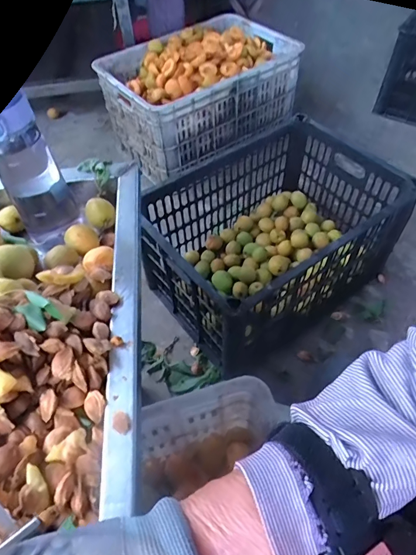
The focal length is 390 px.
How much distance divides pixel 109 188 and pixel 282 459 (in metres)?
0.405

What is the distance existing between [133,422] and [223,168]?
2.219ft

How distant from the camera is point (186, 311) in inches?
33.82

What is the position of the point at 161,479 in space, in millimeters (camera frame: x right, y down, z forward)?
(-73, 320, 612)

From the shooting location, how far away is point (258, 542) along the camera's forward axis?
0.214m

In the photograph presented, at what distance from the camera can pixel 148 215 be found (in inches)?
32.51

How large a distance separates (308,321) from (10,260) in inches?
25.99

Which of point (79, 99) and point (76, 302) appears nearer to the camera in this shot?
point (76, 302)

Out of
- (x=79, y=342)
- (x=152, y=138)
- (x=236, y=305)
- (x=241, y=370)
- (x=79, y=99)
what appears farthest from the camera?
(x=79, y=99)

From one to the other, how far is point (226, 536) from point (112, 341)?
0.188 m

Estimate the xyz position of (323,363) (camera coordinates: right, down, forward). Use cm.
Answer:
(25.5, 19.0, 85.1)

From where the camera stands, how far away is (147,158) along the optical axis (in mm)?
1185

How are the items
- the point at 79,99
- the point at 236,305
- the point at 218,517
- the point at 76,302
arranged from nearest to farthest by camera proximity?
the point at 218,517 < the point at 76,302 < the point at 236,305 < the point at 79,99

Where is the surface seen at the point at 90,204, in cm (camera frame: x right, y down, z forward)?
(-15.0, -9.3, 49.3)

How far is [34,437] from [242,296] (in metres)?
0.653

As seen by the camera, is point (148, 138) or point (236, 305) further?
point (148, 138)

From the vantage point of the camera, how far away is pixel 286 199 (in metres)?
1.041

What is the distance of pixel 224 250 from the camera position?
1.002m

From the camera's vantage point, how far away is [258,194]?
105.2 cm

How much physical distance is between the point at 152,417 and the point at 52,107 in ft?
4.569

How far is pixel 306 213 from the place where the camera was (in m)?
1.042

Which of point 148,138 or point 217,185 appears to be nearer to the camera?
point 217,185

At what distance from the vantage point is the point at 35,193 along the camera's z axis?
43.0cm
